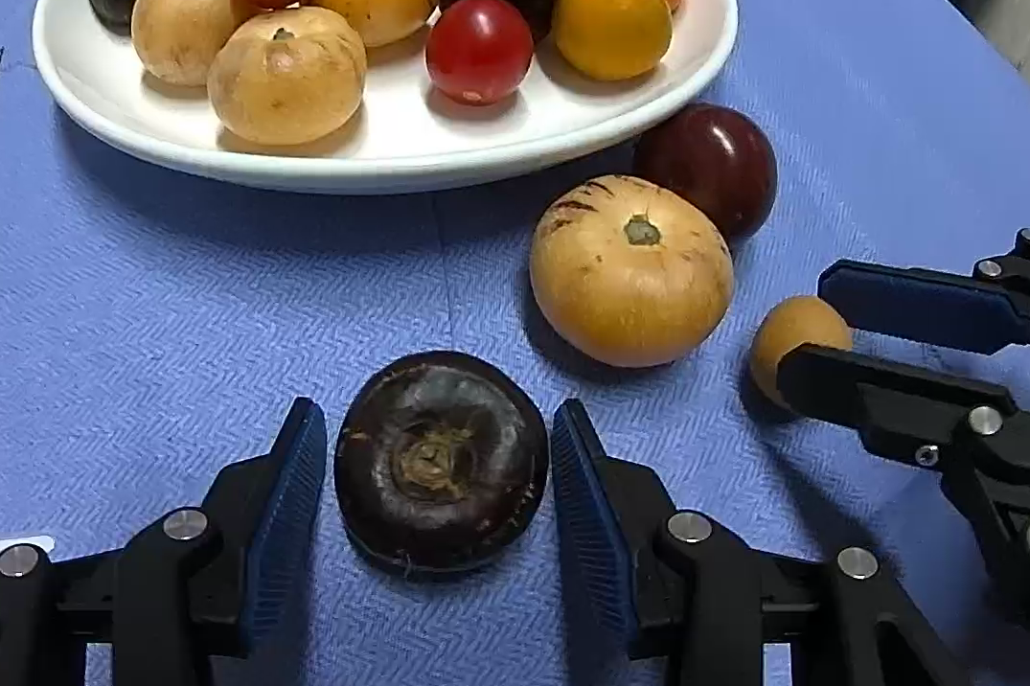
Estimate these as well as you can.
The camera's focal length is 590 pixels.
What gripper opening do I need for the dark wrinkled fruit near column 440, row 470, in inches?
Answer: 1.6
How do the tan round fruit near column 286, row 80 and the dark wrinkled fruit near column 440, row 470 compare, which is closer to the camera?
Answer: dark wrinkled fruit
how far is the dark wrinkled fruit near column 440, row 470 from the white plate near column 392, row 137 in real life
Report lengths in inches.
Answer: 3.8
